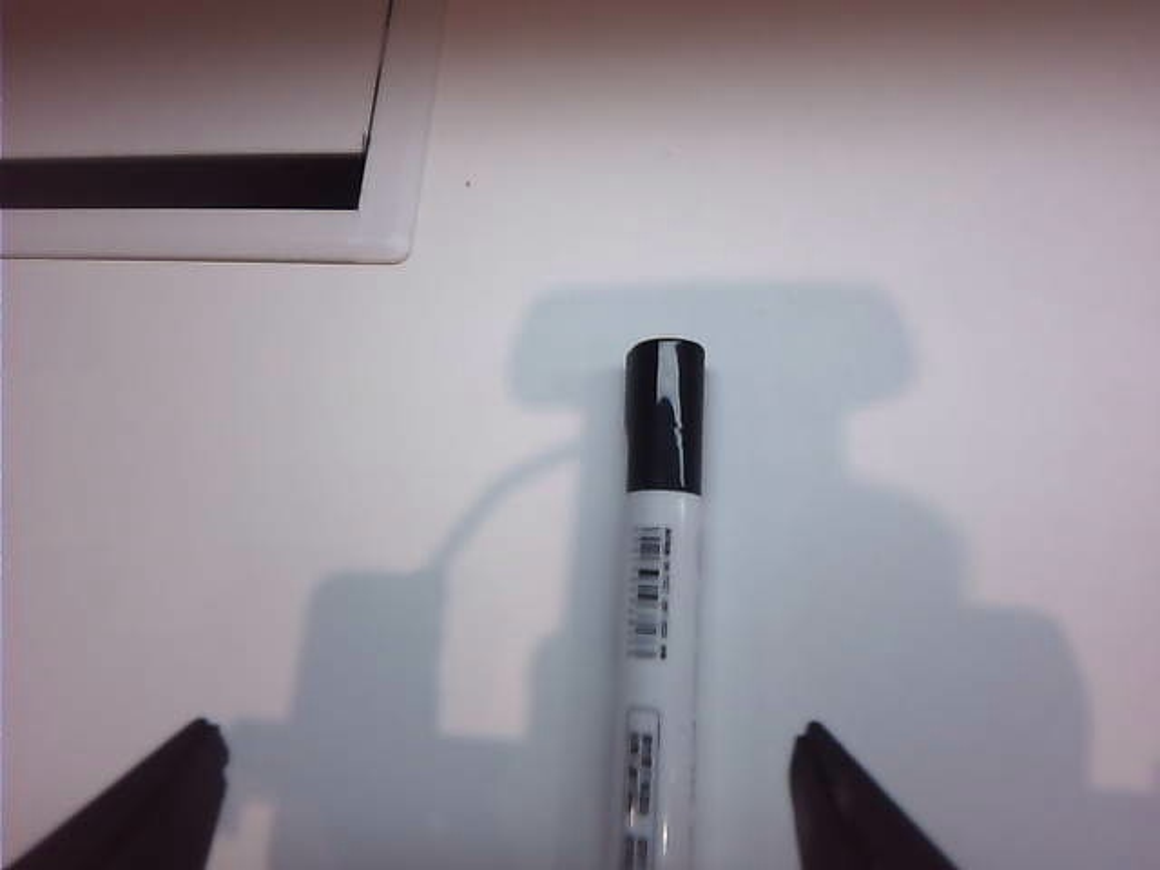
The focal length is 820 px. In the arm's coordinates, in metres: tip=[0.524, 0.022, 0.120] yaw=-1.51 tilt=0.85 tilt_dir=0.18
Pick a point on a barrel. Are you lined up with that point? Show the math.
Barrel: pixel (653, 618)
Spot straight below the gripper: (600, 725)
Offset right in the picture ≈ 0.012 m
Offset up in the picture ≈ 0.019 m
Picture right, in the arm's axes = (cos(yaw), sin(yaw)) = (cos(-1.51), sin(-1.51)) = (0.061, -0.998)
Picture up, in the arm's axes = (-sin(yaw), cos(yaw)) = (0.998, 0.061)
Move = offset right × picture right + offset up × picture up = 0.012 × (0.061, -0.998) + 0.019 × (0.998, 0.061) = (0.020, -0.011) m
Goal = tip + move = (0.524, 0.022) + (0.020, -0.011) = (0.544, 0.011) m
Length of the move = √(0.020² + (-0.011)²) = 0.023 m
Lined up (within 0.02 m)? 0.023 ≥ 0.02, so no
